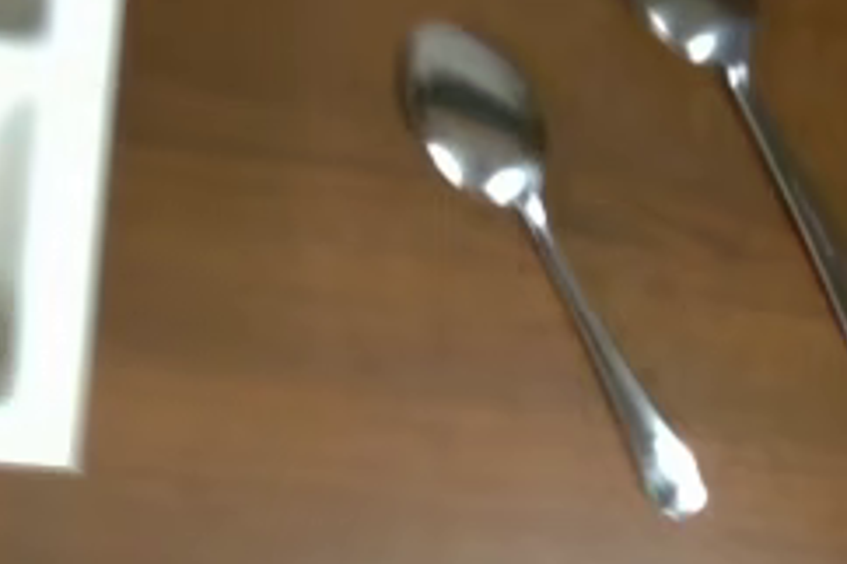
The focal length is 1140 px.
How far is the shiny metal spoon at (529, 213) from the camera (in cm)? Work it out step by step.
Actual size ≈ 19.6 cm
Edges: (427, 26), (692, 512)
Size in pixels = √((692 - 427)² + (512 - 26)²) = 554 px
Distance from the camera = focal length · actual size / size in pixels = 1140 · 19.6 / 554 = 40.3 cm
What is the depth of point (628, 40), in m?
0.399
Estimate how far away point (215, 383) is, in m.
0.377
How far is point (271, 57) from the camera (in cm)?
37.4
